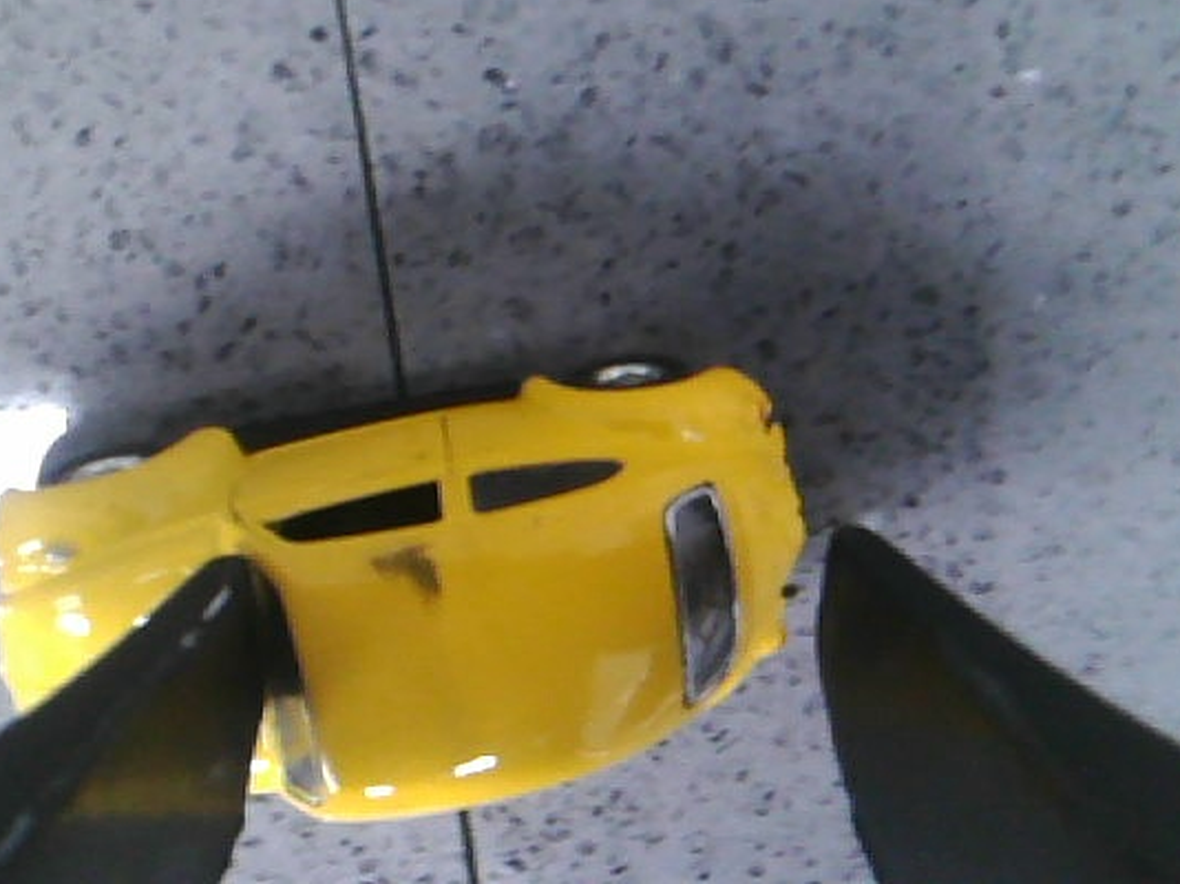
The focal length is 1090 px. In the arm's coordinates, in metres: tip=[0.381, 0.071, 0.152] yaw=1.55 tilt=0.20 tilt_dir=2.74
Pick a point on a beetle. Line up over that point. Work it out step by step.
Beetle: pixel (476, 586)
Going straight down, the gripper lands at: (560, 626)
Gap right in the picture: about -0.009 m
Gap up in the picture: about 0.007 m
Picture right, in the arm's axes = (cos(yaw), sin(yaw)) = (cos(1.55), sin(1.55)) = (0.021, 1.000)
Picture up, in the arm's axes = (-sin(yaw), cos(yaw)) = (-1.000, 0.021)
Move = gap right * picture right + gap up * picture up = -0.009 * (0.021, 1.000) + 0.007 * (-1.000, 0.021) = (-0.007, -0.009) m
New position = tip + move = (0.381, 0.071) + (-0.007, -0.009) = (0.374, 0.062) m
Distance to move = sqrt((-0.007)^2 + (-0.009)^2) = 0.011 m
Lined up to begin with (within 0.02 m)? 0.011 < 0.02, so yes
